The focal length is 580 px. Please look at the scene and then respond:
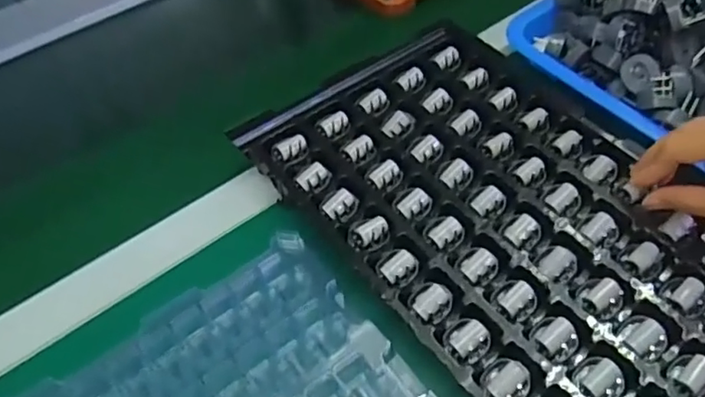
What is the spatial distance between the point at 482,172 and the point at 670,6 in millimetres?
182

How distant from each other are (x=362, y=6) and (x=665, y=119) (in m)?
0.327

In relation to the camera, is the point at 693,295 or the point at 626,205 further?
the point at 626,205

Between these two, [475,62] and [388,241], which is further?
[475,62]

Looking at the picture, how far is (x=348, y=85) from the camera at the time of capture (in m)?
0.465

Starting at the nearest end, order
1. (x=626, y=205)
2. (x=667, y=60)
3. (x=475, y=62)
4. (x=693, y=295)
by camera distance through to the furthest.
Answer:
(x=693, y=295) < (x=626, y=205) < (x=667, y=60) < (x=475, y=62)

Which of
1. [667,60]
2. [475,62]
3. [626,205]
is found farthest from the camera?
[475,62]

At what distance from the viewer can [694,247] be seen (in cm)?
36.4

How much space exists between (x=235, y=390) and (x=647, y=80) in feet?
1.150

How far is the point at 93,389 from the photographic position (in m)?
0.345

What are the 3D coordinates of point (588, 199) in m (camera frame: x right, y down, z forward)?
(0.161, 0.001, 0.383)

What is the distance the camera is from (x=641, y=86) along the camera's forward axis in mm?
417

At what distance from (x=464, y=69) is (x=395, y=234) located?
17.7 cm

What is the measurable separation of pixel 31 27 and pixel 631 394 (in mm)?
720

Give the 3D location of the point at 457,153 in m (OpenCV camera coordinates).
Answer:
(0.078, -0.033, 0.416)

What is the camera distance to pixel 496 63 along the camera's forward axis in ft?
1.545

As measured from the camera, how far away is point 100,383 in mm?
346

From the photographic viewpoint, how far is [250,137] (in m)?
0.437

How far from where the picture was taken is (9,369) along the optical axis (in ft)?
1.223

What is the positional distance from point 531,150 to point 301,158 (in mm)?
167

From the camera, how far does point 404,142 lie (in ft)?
1.413

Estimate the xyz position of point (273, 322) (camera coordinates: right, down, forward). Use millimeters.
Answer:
(-47, 75, 360)
